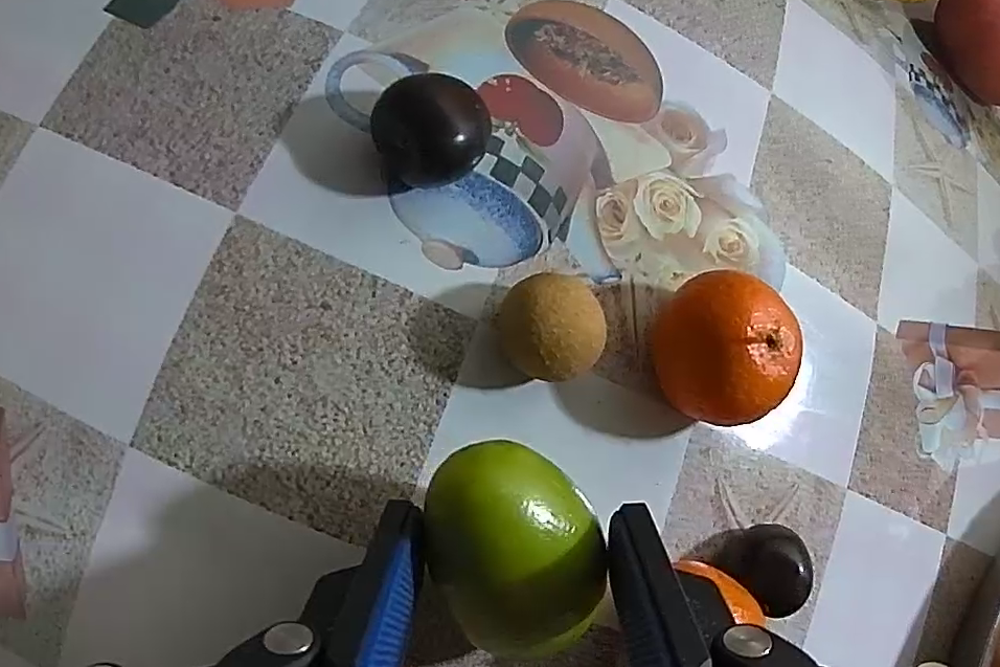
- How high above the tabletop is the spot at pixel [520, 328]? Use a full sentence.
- Relative to the tabletop, the height of the spot at pixel [520, 328] is 1.5 centimeters.
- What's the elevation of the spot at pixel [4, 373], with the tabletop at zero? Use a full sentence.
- Measured up from the tabletop, the spot at pixel [4, 373] is at 0.0 centimeters.
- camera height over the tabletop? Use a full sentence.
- The lens's height over the tabletop is 15.1 centimeters.
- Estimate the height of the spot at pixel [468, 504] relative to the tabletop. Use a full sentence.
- Measured up from the tabletop, the spot at pixel [468, 504] is at 3.7 centimeters.
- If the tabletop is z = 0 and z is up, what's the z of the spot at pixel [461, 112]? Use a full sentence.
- The spot at pixel [461, 112] is 2.1 centimeters above the tabletop.
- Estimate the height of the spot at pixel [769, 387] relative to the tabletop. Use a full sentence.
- Measured up from the tabletop, the spot at pixel [769, 387] is at 3.0 centimeters.
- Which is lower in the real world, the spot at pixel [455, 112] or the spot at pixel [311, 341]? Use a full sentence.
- The one that's lower is the spot at pixel [311, 341].
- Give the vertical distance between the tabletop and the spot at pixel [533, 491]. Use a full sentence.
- The spot at pixel [533, 491] is 4.0 centimeters above the tabletop.
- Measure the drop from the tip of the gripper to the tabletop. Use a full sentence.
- To bring its tips level with the tabletop, the hand must descend 2.2 centimeters.
